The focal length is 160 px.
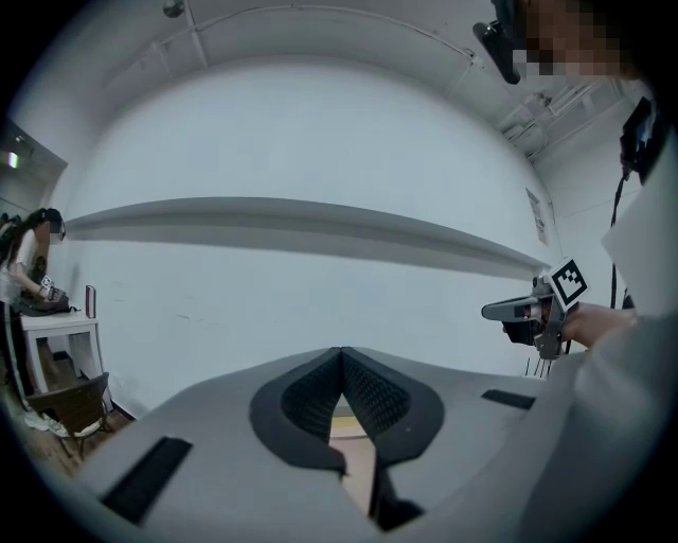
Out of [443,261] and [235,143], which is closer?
[235,143]

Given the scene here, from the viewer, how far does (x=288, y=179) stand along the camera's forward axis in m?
0.533

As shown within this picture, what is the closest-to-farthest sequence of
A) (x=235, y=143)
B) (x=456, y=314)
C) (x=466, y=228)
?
1. (x=235, y=143)
2. (x=466, y=228)
3. (x=456, y=314)

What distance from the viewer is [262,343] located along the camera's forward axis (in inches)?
23.91

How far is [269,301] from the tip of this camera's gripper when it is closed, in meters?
0.612

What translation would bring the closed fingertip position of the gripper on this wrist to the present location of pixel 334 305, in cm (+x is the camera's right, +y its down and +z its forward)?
(-3.3, 9.9, 56.6)

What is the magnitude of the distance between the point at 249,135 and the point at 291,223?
18.10 inches

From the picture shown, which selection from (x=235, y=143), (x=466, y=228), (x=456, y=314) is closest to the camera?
(x=235, y=143)

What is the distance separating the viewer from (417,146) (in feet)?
2.169

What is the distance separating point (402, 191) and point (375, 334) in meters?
0.636

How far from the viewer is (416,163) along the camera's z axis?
641 millimetres

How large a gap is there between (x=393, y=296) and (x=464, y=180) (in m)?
0.772

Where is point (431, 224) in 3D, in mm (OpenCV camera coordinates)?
(398, -200, 625)

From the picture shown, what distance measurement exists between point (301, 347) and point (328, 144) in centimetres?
87.1

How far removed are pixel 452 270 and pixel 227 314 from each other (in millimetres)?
1165

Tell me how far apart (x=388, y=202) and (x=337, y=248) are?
0.954ft

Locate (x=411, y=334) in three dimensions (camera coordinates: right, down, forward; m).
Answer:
(0.352, 0.316, 0.717)

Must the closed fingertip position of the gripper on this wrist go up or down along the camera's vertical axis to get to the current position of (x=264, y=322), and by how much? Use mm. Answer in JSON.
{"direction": "down", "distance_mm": 168}

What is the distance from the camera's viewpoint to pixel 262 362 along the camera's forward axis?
1.948 feet

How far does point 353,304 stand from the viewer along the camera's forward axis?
0.689 metres

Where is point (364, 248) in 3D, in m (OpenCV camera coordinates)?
(0.115, -0.101, 0.729)

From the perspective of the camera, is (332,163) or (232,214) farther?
(232,214)

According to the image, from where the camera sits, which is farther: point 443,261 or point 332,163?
point 443,261

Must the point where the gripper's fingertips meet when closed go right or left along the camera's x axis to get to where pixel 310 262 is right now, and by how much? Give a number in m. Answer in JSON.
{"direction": "left", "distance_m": 0.133}

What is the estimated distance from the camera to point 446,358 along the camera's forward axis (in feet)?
2.412

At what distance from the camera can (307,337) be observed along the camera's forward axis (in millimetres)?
641

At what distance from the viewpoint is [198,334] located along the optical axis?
55.9cm
